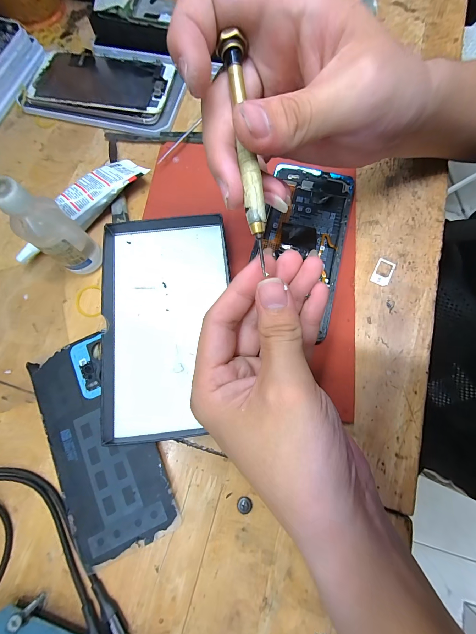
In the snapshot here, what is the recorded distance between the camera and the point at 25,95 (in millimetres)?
288

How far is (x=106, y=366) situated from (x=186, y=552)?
0.475ft

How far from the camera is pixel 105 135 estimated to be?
277mm

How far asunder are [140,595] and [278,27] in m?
0.333

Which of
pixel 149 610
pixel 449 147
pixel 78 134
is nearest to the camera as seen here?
pixel 149 610

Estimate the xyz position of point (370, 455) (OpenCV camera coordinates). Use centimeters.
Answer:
(10.1, 10.5, 19.7)

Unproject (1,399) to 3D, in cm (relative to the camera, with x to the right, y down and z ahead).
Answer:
(-19.3, 6.8, 21.2)

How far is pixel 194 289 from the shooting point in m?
0.220

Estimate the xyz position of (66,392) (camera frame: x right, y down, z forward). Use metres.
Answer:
(-0.135, 0.060, 0.204)

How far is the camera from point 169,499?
18.6cm

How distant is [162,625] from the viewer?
172mm

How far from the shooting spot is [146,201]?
25.9cm

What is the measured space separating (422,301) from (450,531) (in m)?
1.059

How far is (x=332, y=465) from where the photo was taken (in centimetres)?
10.7

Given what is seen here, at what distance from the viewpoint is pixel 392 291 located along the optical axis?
23.0 centimetres

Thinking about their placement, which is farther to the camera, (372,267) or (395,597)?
(372,267)

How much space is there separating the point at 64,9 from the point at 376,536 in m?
0.620

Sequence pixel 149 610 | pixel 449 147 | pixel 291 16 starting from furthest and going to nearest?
pixel 449 147 > pixel 149 610 > pixel 291 16

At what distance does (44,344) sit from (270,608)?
258mm

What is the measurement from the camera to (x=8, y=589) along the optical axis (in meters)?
0.178

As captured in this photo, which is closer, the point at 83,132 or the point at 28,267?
the point at 28,267

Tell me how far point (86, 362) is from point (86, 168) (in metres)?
0.205

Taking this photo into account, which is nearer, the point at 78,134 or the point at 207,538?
the point at 207,538
